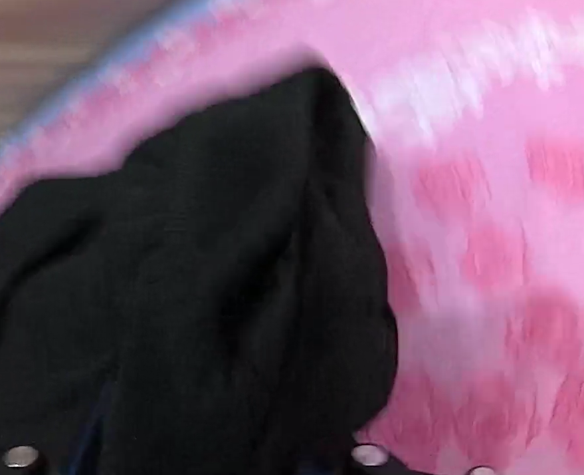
The distance from the camera to the surface at column 442, row 336 is 16.1 cm.
The camera is separated from the surface at column 67, row 149 by 46.8 cm.
The surface at column 418, row 38 sits 27.9 cm from the camera.
The camera depth at the surface at column 393, row 76 is 26.0 cm.
In the real scene, the surface at column 231, row 54 and the surface at column 387, row 245 are separated by 29.7 cm, point to point.
The depth of the surface at column 73, row 129 is 49.8 cm.
For the surface at column 231, row 54 versus the surface at column 387, row 245, the deeper object is the surface at column 231, row 54.
